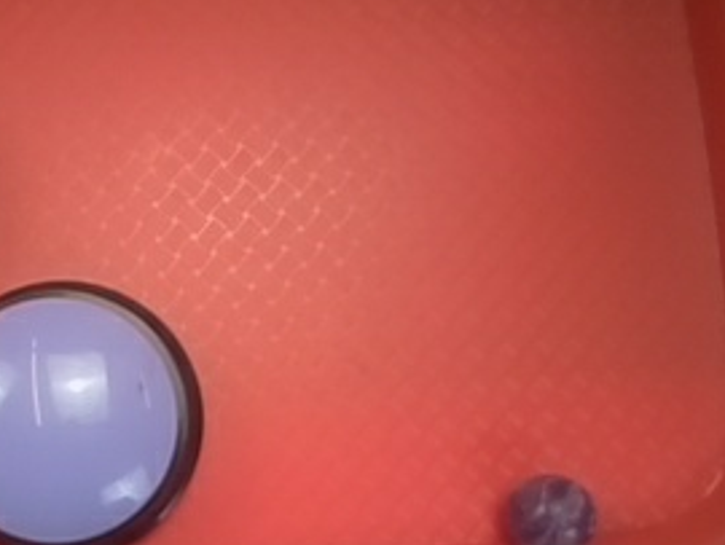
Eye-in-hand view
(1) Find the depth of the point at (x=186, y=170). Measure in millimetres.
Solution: Depth: 298 mm.
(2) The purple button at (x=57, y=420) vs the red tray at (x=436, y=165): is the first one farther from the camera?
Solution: No
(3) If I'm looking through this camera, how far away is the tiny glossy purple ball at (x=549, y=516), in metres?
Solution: Close to 0.276 m.
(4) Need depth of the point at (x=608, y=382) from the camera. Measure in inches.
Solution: About 12.5 in from the camera.
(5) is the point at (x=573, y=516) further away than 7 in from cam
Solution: Yes
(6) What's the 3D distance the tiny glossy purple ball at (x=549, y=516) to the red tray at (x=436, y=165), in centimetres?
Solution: Roughly 12.2 cm.
